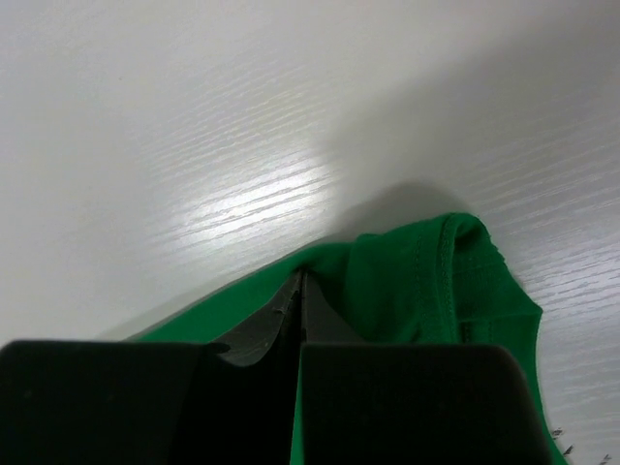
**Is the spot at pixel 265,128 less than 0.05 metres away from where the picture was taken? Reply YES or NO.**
NO

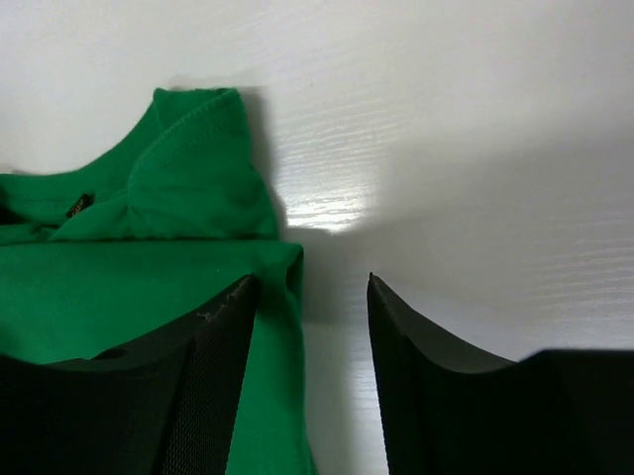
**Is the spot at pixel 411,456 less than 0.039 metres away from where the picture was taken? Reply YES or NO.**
NO

